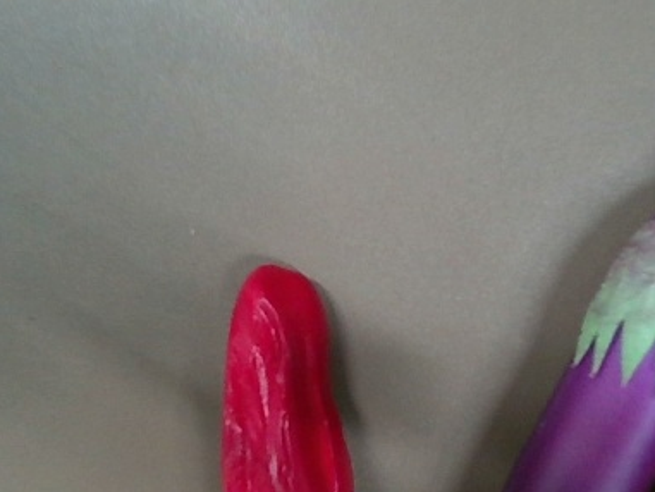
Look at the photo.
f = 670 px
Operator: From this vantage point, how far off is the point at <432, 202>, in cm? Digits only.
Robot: 21.1
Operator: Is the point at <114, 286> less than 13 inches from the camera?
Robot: yes
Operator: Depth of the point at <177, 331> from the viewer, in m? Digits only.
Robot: 0.225
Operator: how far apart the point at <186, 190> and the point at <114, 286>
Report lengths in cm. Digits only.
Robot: 4.1
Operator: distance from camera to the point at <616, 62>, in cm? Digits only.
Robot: 20.1
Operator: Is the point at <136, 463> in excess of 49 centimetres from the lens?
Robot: no
